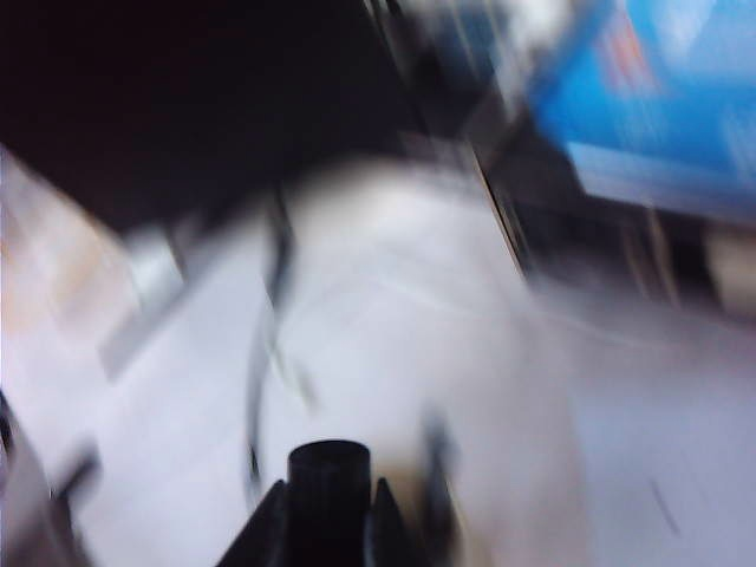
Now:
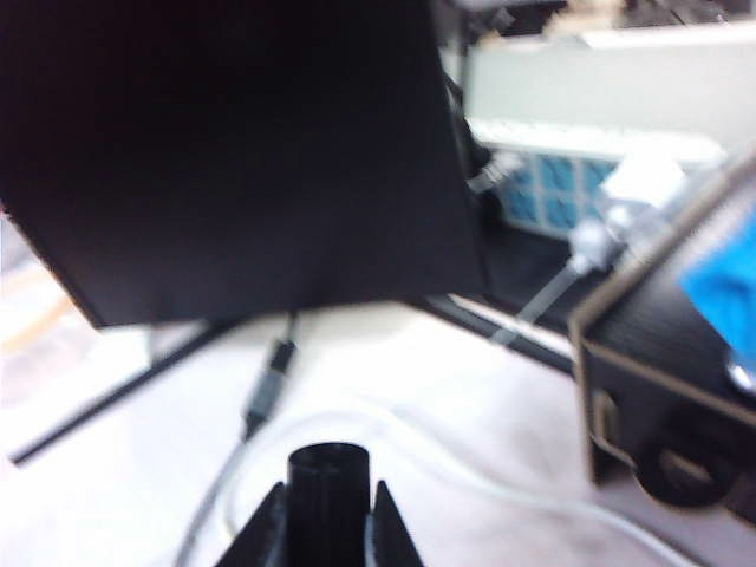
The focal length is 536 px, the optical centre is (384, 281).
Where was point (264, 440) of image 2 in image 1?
[290, 316]
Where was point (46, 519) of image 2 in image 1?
[146, 406]
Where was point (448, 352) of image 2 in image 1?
[418, 219]
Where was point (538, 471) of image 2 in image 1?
[491, 290]
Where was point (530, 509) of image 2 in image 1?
[487, 316]
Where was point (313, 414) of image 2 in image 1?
[323, 289]
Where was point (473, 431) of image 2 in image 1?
[443, 274]
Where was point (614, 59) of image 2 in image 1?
out of view
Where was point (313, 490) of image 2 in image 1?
on the gripper
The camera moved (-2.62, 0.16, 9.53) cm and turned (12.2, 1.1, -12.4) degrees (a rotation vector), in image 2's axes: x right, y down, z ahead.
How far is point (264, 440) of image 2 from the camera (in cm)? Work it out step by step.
In image 1: (290, 316)
Lens distortion: small
Without the rotation = (290, 316) rotated by (-12.2, -1.1, 12.4) degrees = (258, 410)
Disparity in y = 410 − 440 = -30 px
Pixels from centre = 410 − 281 = 129 px
Depth = (focal length × move down − pixels from centre × move ahead) ÷ disparity = (536 × 0.16 − 129 × 9.53) ÷ (-30) = (85.76 − 1229.37) ÷ (-30) = -1143.61 ÷ (-30) = 38.1 cm
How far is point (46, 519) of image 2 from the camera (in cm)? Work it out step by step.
In image 1: (146, 406)
Lens distortion: small
Without the rotation = (146, 406) rotated by (-12.2, -1.1, 12.4) degrees = (82, 474)
Disparity in y = 474 − 519 = -45 px
Pixels from centre = 474 − 281 = 193 px
Depth = (focal length × move down − pixels from centre × move ahead) ÷ disparity = (536 × 0.16 − 193 × 9.53) ÷ (-45) = (85.76 − 1839.29) ÷ (-45) = -1753.53 ÷ (-45) = 39.0 cm
